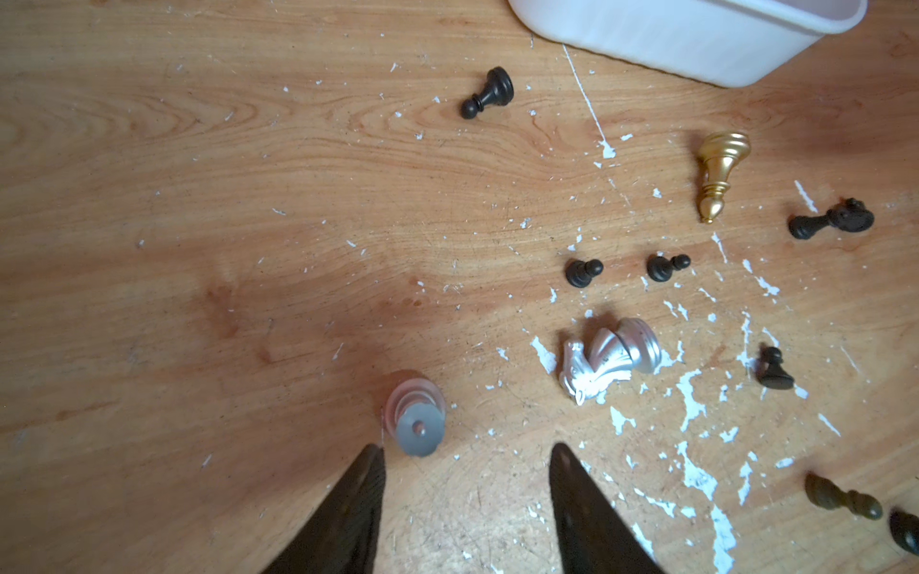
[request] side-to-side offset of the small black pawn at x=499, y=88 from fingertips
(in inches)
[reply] right 0.8
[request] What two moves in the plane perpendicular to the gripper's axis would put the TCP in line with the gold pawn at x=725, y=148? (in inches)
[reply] right 6.8; up 2.5
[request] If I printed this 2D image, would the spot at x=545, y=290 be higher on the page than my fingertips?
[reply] Yes
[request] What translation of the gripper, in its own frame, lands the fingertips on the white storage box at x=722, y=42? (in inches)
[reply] right 6.7; up 4.8; forward 7.6
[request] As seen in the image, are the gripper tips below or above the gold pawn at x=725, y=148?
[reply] Below
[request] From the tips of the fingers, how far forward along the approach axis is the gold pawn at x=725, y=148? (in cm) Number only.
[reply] 16.4
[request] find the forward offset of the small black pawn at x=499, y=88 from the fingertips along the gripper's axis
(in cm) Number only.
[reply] 16.0
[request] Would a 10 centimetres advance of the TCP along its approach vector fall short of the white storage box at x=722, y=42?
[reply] Yes
